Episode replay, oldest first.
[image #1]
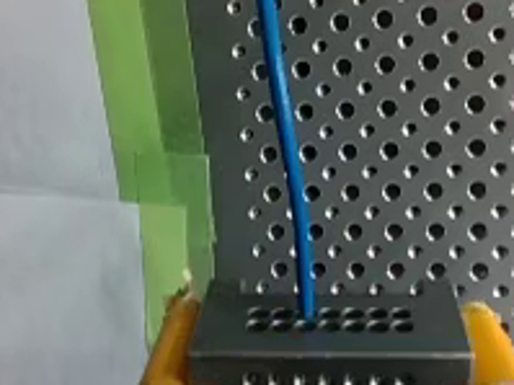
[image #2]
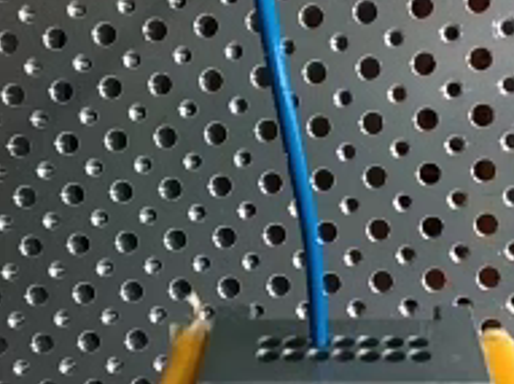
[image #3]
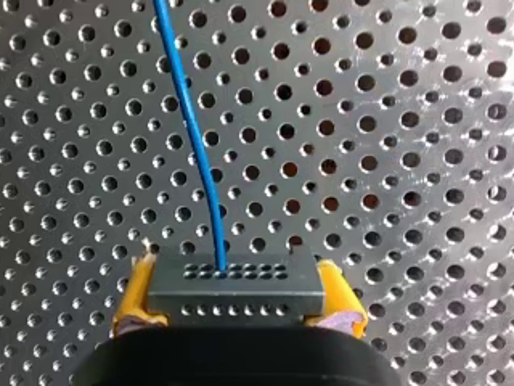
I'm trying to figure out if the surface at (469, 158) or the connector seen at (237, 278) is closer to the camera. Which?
connector seen at (237, 278)

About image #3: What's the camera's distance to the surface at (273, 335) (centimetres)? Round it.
8

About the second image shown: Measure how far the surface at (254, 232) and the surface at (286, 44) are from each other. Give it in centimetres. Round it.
7

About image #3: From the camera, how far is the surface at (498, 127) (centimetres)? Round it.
24

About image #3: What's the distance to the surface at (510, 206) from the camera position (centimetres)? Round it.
25

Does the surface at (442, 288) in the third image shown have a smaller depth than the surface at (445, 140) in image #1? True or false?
True

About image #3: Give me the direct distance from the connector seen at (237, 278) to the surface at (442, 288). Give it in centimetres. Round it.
19

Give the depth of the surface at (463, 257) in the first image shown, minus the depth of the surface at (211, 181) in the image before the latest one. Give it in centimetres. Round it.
5

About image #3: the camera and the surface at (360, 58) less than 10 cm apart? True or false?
False

